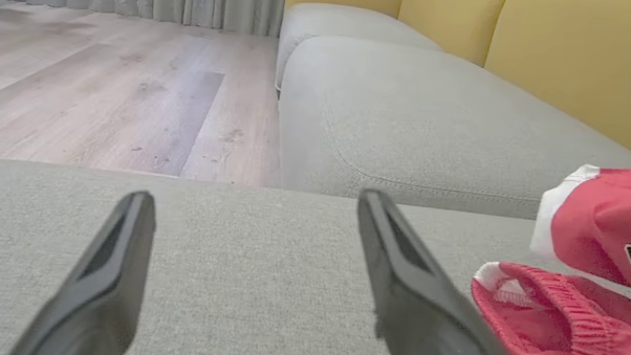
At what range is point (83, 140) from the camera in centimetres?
137.8

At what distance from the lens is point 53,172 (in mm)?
427

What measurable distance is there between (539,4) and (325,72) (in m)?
0.679

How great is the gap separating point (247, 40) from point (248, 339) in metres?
3.212

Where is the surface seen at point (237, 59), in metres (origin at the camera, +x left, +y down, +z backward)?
(0.420, -0.635, -2.701)

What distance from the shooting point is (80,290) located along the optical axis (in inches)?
2.96

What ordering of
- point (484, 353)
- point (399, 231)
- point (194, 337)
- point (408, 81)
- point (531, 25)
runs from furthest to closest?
point (531, 25)
point (408, 81)
point (194, 337)
point (399, 231)
point (484, 353)

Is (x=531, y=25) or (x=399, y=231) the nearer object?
(x=399, y=231)

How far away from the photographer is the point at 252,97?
205.7 centimetres

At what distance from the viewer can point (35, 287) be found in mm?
272

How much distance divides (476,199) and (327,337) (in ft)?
1.392

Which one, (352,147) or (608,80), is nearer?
(352,147)

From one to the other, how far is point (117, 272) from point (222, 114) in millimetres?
1775

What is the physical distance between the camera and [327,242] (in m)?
0.375

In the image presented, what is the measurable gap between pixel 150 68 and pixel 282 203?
6.553ft

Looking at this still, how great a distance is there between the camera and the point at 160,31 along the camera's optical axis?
3.106m

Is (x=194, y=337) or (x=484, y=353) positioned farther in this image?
(x=194, y=337)

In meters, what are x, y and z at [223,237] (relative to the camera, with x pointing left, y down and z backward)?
(0.065, 0.042, -0.359)

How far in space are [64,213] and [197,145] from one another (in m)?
1.169

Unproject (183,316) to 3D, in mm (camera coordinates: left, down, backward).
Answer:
(71, 75, -273)

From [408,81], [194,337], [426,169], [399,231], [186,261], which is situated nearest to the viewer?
[399,231]

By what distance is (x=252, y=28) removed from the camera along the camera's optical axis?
359.1 cm

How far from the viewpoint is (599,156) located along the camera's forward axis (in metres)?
0.799
